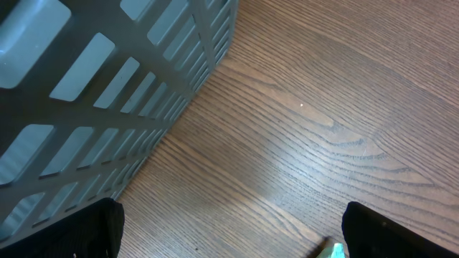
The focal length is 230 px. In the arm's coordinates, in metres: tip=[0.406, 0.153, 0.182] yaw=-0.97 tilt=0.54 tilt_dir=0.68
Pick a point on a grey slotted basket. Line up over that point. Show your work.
Grey slotted basket: pixel (120, 104)
Where the gripper would land: (236, 171)
Offset right in the image ≈ -0.064 m
Offset up in the image ≈ 0.050 m
Image right, in the arm's axes = (cos(yaw), sin(yaw)) = (cos(-0.97), sin(-0.97)) = (0.565, -0.825)
Image up, in the arm's axes = (-sin(yaw), cos(yaw)) = (0.825, 0.565)
Move = offset right × image right + offset up × image up = -0.064 × (0.565, -0.825) + 0.050 × (0.825, 0.565) = (0.005, 0.081) m
Target = tip + move = (0.406, 0.153) + (0.005, 0.081) = (0.411, 0.234) m
Length of the move = √(0.005² + 0.081²) = 0.081 m
Lined up to begin with (within 0.02 m)? 0.081 ≥ 0.02, so no
